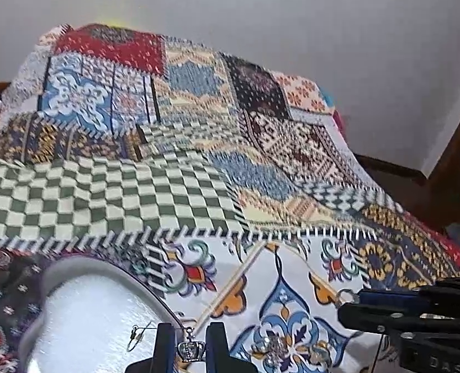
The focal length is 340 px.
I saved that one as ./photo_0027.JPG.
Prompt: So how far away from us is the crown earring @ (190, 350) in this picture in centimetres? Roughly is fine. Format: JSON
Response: {"result_cm": 21}

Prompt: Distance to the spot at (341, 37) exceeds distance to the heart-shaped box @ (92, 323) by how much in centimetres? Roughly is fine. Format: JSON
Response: {"result_cm": 135}

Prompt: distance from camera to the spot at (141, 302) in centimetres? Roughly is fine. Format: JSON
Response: {"result_cm": 21}

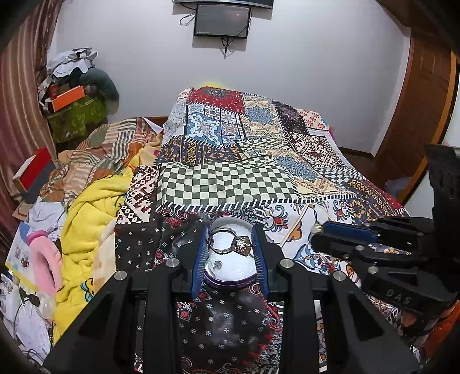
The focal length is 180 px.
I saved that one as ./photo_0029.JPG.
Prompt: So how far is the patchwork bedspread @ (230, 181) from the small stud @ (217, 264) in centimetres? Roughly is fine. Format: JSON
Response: {"result_cm": 16}

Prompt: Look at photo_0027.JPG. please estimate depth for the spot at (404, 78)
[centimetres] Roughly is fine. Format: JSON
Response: {"result_cm": 174}

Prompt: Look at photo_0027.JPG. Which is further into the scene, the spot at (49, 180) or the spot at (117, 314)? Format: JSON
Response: {"result": "spot at (49, 180)"}

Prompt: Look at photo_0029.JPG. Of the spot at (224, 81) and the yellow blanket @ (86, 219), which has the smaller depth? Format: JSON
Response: {"result": "yellow blanket @ (86, 219)"}

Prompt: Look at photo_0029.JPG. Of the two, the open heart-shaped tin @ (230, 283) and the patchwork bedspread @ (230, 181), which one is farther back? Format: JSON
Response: {"result": "patchwork bedspread"}

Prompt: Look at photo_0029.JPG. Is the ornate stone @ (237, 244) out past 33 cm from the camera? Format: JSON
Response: {"result": false}

